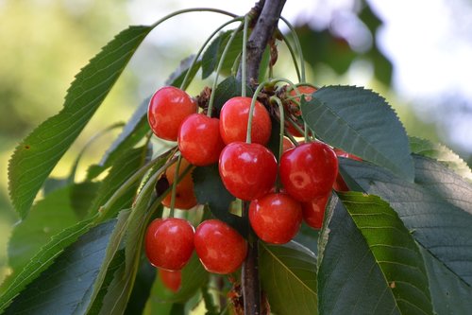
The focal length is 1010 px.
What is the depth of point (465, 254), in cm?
36.3
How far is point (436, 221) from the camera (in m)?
0.37
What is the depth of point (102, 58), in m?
0.45
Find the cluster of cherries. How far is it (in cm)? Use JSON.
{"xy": [238, 179], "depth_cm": 36.1}
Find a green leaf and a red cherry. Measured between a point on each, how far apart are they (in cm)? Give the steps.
Green leaf: pixel (69, 118), depth ≈ 44.5 cm
Red cherry: pixel (309, 170), depth ≈ 35.3 cm
Difference across the image ≈ 10.1 cm
Depth difference = 44.5 − 35.3 = 9.2 cm
Total distance = √(difference across the image² + depth difference²) = √(10.1² + 9.2²) = 13.7 cm
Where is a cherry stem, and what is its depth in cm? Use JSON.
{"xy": [280, 138], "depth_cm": 37.5}
